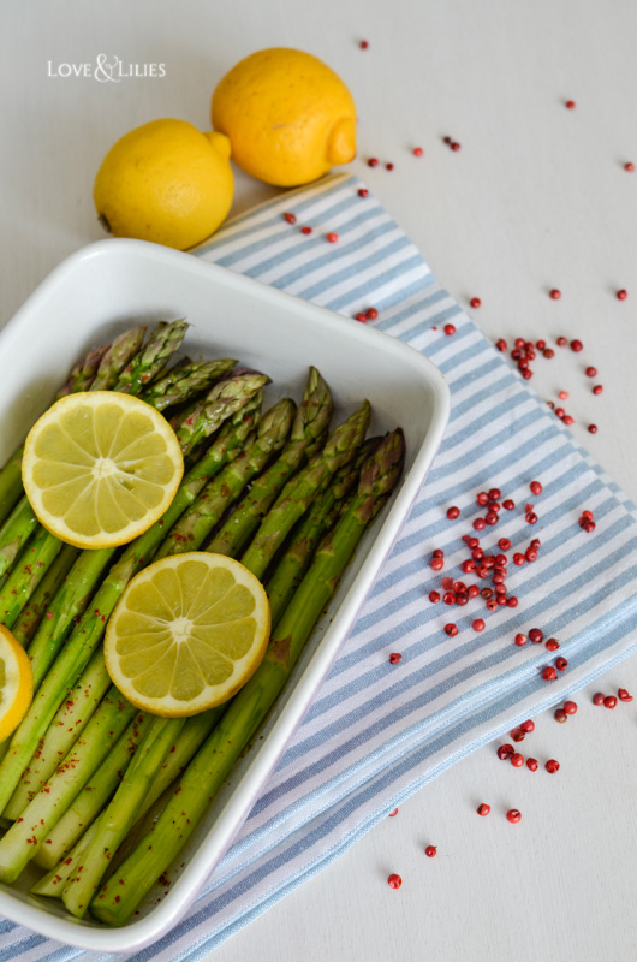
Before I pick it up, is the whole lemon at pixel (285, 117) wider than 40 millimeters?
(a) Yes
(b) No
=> (a) Yes
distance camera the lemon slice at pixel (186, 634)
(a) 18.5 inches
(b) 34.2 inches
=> (a) 18.5 inches
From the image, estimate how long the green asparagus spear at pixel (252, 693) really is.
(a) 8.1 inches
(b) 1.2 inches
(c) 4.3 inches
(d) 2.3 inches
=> (a) 8.1 inches
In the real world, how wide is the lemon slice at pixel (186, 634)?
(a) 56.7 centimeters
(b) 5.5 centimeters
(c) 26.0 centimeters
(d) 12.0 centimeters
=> (b) 5.5 centimeters
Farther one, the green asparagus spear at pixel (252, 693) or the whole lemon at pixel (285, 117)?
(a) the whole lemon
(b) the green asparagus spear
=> (a) the whole lemon
